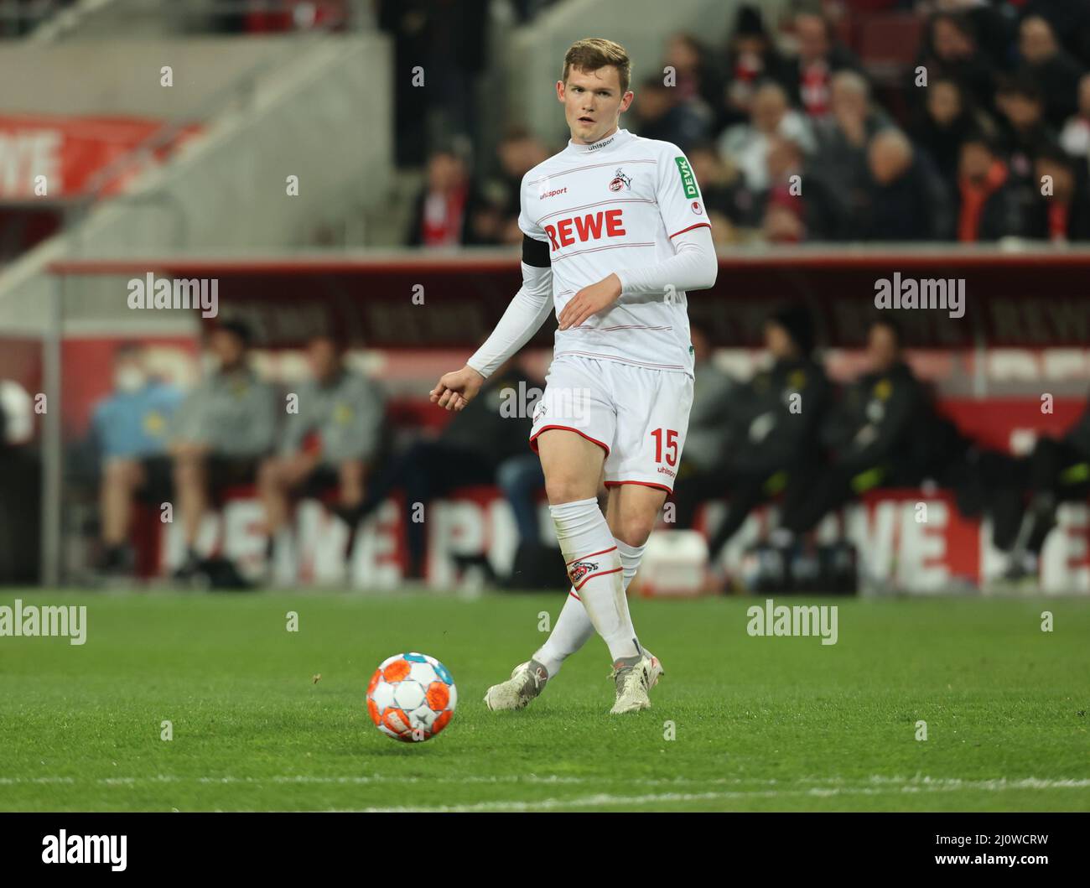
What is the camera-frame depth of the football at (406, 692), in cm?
571.5
